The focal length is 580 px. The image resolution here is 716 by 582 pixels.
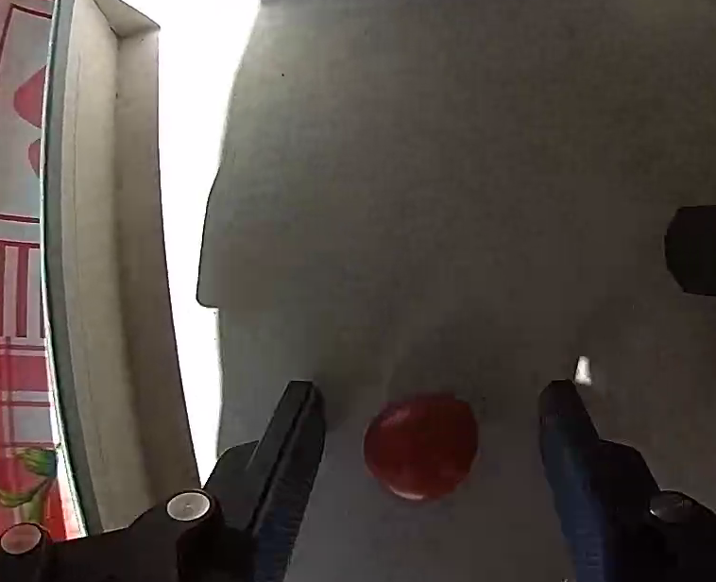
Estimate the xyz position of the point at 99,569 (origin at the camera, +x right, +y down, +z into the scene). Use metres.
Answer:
(-0.036, 0.038, 0.069)

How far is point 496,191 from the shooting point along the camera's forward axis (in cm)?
13.6

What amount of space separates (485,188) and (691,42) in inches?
3.13

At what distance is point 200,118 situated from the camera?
0.473 feet

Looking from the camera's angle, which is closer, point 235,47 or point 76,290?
point 76,290

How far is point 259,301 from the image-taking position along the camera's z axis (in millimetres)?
137

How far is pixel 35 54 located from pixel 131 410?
0.337 ft

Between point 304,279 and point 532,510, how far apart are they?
7.7 cm

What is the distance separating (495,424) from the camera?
0.425 ft

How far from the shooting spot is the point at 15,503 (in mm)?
125

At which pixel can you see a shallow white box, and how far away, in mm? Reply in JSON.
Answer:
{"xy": [105, 206], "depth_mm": 136}

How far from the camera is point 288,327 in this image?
136mm

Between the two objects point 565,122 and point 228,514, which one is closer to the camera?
point 228,514

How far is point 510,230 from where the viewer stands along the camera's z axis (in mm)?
135

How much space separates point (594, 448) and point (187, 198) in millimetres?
109

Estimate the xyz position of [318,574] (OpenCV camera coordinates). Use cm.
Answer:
(-1.1, 6.8, 12.8)

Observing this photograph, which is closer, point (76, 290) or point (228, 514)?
point (228, 514)

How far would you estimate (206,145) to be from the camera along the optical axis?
14.3 cm

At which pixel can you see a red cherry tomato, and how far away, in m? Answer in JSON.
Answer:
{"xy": [421, 447], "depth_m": 0.113}
